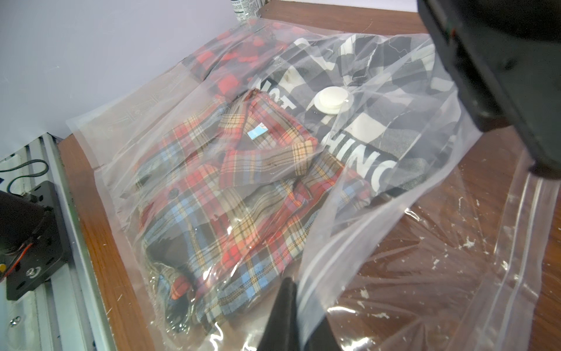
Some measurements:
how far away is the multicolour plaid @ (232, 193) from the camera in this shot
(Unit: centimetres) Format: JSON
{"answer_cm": 24.9}

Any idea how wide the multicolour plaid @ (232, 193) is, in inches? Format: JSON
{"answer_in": 10.0}

